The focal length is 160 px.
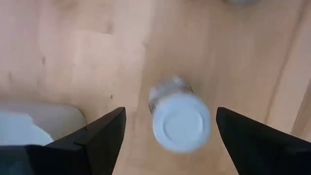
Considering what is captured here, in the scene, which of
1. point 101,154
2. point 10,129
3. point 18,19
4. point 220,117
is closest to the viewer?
point 101,154

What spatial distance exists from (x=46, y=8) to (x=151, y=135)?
0.709 feet

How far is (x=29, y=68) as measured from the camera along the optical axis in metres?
0.208

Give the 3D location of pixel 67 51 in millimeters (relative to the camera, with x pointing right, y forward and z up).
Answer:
(-117, 205, 49)

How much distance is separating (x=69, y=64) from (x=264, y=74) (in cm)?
26.7

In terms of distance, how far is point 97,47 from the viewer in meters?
0.205

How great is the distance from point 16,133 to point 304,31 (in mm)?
370

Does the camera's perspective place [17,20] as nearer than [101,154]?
No

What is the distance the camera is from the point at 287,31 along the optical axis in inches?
8.16

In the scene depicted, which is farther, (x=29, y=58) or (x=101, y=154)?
(x=29, y=58)

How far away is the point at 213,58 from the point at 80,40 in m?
0.176

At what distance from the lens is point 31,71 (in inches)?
8.21

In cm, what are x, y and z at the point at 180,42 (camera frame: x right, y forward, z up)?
(3.0, 20.6, 6.2)

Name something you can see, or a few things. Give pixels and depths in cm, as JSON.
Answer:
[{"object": "white-capped jar", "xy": [181, 120], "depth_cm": 11.4}]

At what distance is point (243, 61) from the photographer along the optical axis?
8.41 inches

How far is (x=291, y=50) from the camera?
0.696 ft

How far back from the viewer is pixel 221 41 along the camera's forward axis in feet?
0.680

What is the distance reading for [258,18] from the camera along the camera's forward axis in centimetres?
20.3
